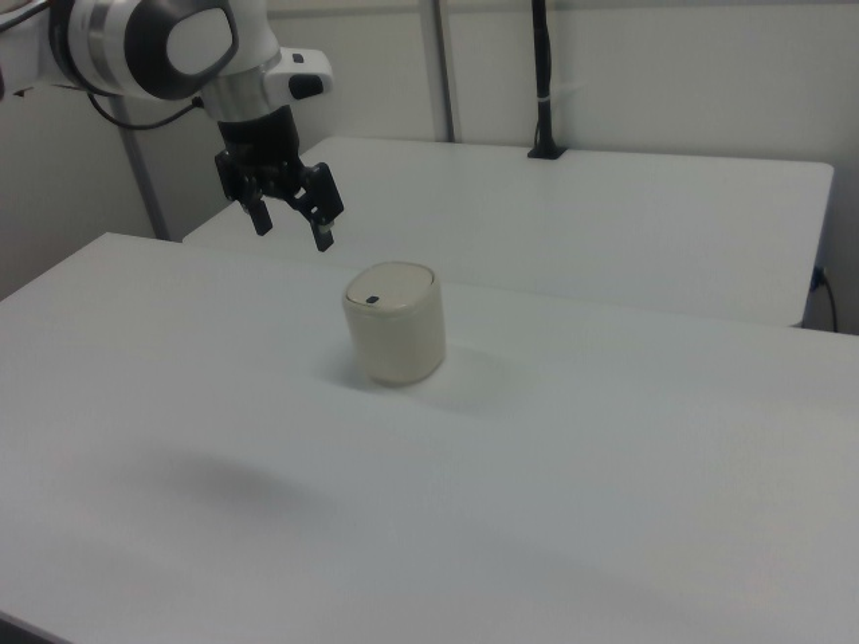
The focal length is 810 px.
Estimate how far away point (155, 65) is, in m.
0.667
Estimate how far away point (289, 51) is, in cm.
81.6
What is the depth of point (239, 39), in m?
0.743
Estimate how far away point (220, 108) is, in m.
0.784
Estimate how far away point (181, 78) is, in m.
0.685
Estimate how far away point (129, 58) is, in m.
0.660
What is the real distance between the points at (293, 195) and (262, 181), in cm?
4.2
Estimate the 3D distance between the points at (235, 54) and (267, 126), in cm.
8.1
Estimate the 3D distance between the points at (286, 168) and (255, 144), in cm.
4.3
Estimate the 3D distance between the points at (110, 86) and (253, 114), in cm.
13.4
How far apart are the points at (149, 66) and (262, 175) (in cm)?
21.6
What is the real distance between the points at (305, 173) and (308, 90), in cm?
8.6
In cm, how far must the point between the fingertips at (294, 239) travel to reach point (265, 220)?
4.6
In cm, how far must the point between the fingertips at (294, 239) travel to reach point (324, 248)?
5.0
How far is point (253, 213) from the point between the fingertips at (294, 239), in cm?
5.5
